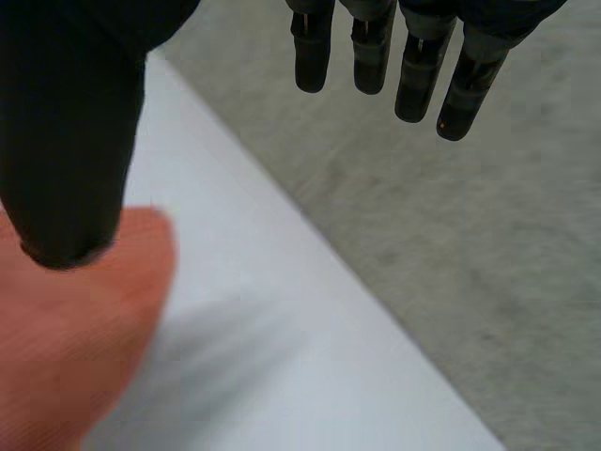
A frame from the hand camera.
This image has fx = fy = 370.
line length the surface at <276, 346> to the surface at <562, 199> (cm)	46.5
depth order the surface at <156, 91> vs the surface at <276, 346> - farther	surface at <156, 91>
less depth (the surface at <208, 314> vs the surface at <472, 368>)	surface at <208, 314>
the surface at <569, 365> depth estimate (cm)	54.9
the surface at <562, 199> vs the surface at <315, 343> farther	surface at <562, 199>
